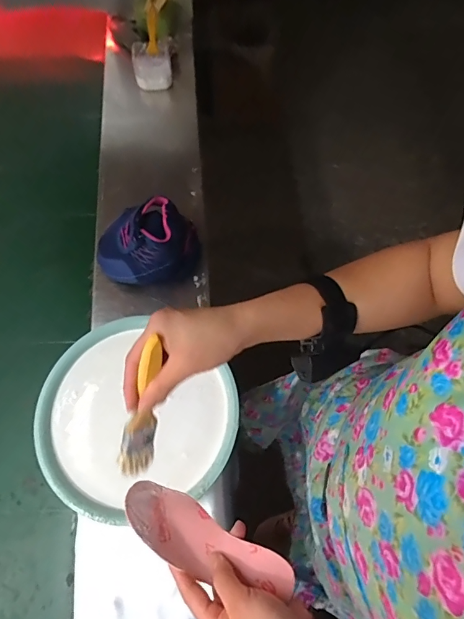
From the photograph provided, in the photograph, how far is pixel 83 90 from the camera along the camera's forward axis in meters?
0.94

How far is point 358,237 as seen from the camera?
1.71m

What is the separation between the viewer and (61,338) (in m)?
0.82

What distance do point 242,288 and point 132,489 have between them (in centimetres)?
140.1

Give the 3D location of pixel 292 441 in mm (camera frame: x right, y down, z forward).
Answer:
(137, 298, 909)

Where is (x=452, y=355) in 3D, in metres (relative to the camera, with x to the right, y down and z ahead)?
(0.139, 0.029, 0.253)

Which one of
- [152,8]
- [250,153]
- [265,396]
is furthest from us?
[250,153]

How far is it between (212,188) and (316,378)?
1369 mm

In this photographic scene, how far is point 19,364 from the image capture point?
799mm

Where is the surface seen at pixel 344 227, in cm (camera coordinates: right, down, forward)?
(47.5, -34.7, 169.6)

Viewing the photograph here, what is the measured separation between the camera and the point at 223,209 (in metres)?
1.67

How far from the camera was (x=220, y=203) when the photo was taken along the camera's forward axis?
1.67 m

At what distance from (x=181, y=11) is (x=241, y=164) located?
670 mm

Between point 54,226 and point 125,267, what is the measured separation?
10.63 inches

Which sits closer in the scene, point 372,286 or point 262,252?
point 372,286

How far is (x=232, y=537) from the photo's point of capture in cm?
39.8

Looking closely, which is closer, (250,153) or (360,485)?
(360,485)

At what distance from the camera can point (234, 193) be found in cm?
164.4

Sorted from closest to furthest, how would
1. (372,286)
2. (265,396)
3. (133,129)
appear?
(372,286)
(265,396)
(133,129)

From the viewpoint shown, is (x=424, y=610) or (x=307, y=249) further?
(x=307, y=249)

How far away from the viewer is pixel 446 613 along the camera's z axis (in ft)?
0.70

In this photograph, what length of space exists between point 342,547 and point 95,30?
4.176 ft

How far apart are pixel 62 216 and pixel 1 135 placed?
23.0 cm
